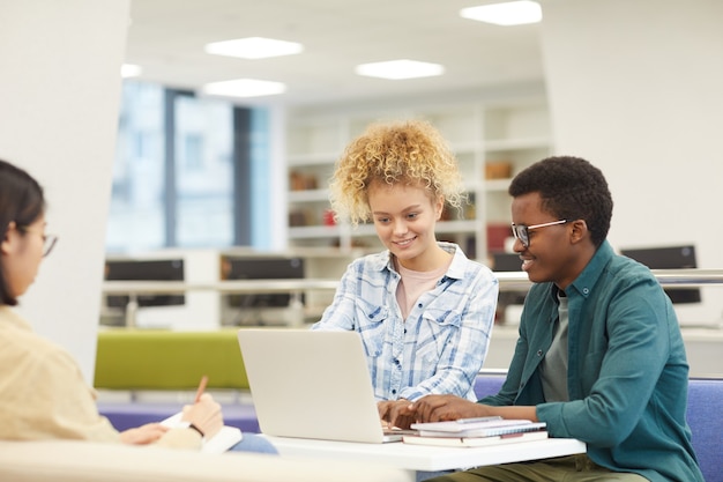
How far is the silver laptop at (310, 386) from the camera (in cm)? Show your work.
Edges: (238, 331), (384, 440)
Actual span: about 37.5 cm
Apparent span = sqrt((384 - 238)^2 + (440 - 331)^2) = 182 px
Focal length: about 1180 px
Depth = focal length * actual span / apparent span = 1180 * 37.5 / 182 = 243.1 cm
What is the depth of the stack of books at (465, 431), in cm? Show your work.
Edges: (402, 438), (546, 427)
Actual span: about 28.5 cm
Apparent span = sqrt((546 - 402)^2 + (438 - 427)^2) = 144 px
Depth = focal length * actual span / apparent span = 1180 * 28.5 / 144 = 233.5 cm
